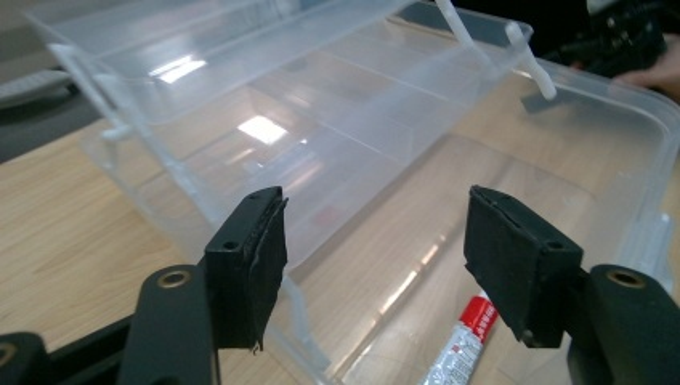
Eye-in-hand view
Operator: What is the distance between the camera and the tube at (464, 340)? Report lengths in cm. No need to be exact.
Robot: Roughly 23 cm from the viewpoint.
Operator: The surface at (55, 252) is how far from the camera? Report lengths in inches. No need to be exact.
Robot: That's 12 in.
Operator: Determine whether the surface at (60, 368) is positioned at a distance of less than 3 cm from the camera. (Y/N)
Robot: N
